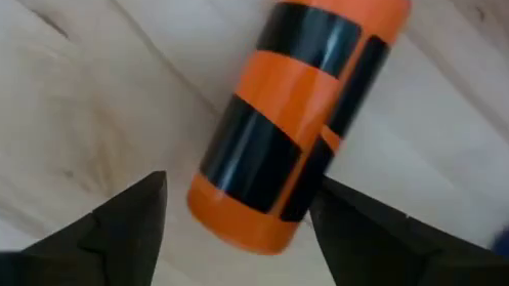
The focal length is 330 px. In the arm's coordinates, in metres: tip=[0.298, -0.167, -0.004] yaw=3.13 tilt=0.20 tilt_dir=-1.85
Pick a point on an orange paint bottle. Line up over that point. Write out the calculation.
Orange paint bottle: at (289, 107)
Where the gripper would land: (241, 187)
Error right in the picture ~ 0.007 m
Error up in the picture ~ 0.028 m
Picture right, in the arm's axes = (cos(yaw), sin(yaw)) = (cos(3.13), sin(3.13)) = (-1.000, 0.012)
Picture up, in the arm's axes = (-sin(yaw), cos(yaw)) = (-0.012, -1.000)
Move = error right * picture right + error up * picture up = 0.007 * (-1.000, 0.012) + 0.028 * (-0.012, -1.000) = (-0.007, -0.028) m
New position = tip + move = (0.298, -0.167) + (-0.007, -0.028) = (0.291, -0.195) m
Distance to move = sqrt((-0.007)**2 + (-0.028)**2) = 0.029 m
Lined up before the move (within 0.02 m)? 0.029 >= 0.02, so no
